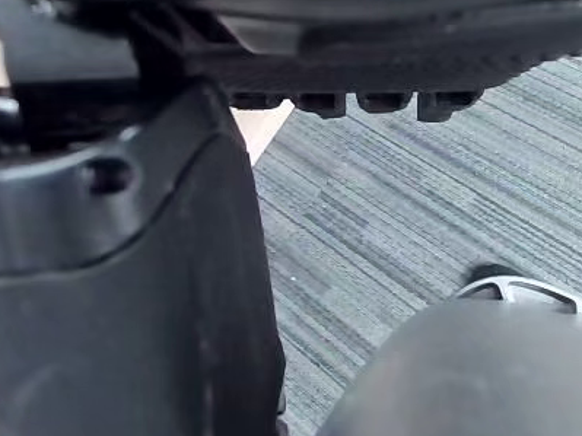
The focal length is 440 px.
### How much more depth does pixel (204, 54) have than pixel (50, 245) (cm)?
2.1 cm

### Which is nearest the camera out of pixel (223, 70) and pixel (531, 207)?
pixel (223, 70)

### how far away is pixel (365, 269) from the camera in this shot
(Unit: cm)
64.1 cm

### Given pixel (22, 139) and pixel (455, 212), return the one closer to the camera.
pixel (22, 139)

